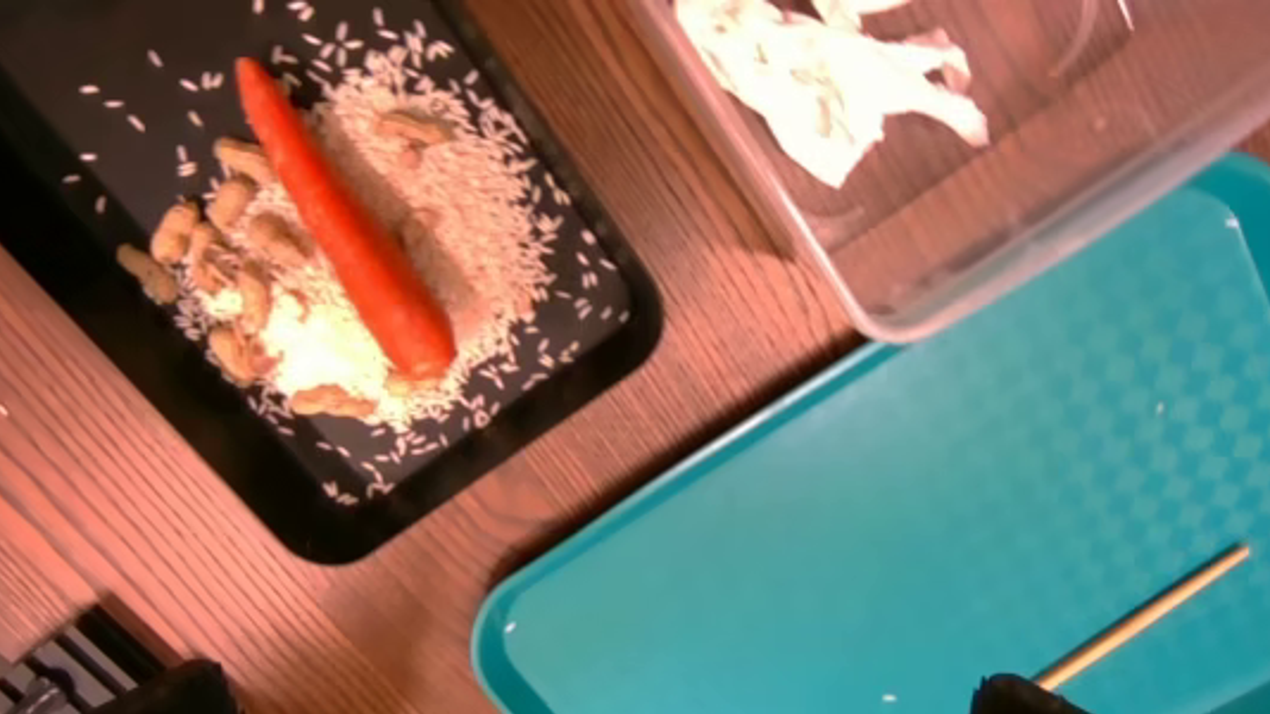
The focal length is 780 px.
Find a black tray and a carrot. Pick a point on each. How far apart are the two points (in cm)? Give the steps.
Black tray: pixel (60, 46), depth ≈ 29.1 cm
Carrot: pixel (398, 308), depth ≈ 29.3 cm
Gap across the image ≈ 16.3 cm
Depth gap = 29.3 - 29.1 = 0.2 cm
Distance = sqrt(gap across the image^2 + depth gap^2) = sqrt(16.3^2 + 0.2^2) = 16.3 cm
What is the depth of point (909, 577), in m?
0.38
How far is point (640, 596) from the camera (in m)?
0.38
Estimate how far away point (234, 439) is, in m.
0.33
